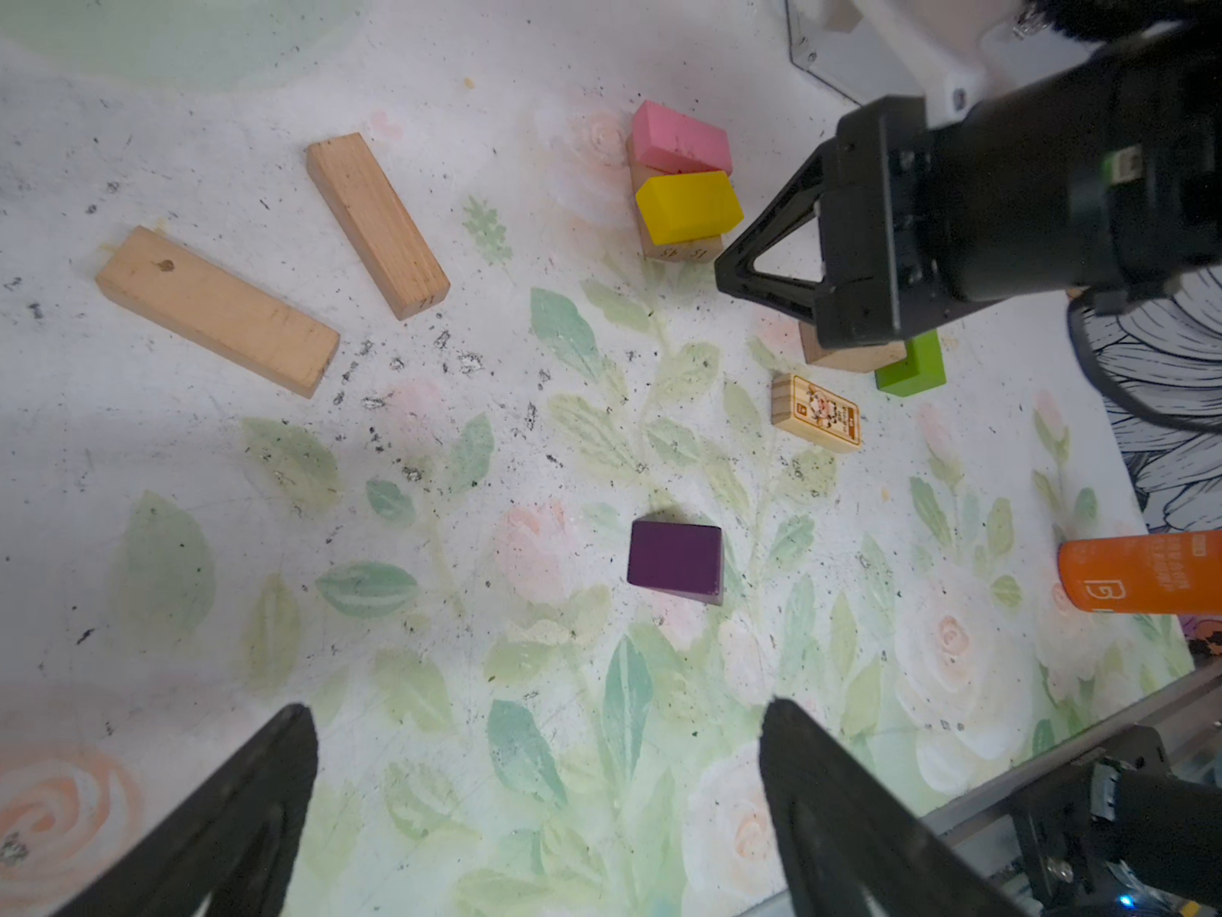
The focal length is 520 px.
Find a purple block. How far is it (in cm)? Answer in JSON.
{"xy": [674, 556], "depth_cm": 24.2}
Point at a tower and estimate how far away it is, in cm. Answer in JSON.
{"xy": [680, 199], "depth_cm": 28.2}
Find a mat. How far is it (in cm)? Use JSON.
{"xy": [65, 476], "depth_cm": 17.0}
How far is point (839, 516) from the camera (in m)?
0.32
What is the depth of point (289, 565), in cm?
19.1
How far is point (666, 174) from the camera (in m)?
0.30
